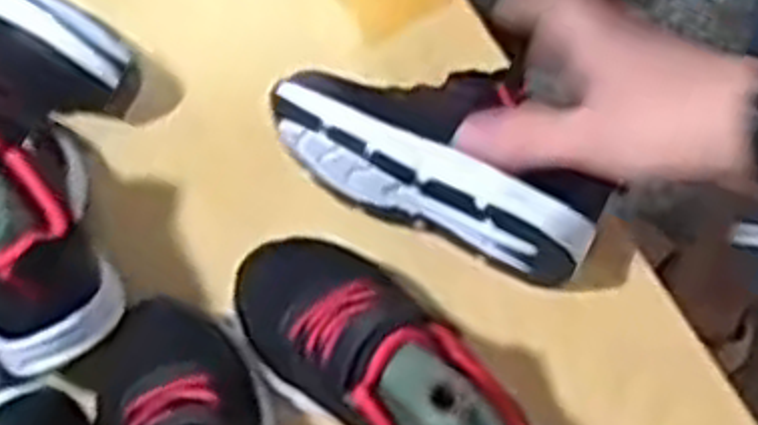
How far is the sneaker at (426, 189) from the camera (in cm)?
60.0
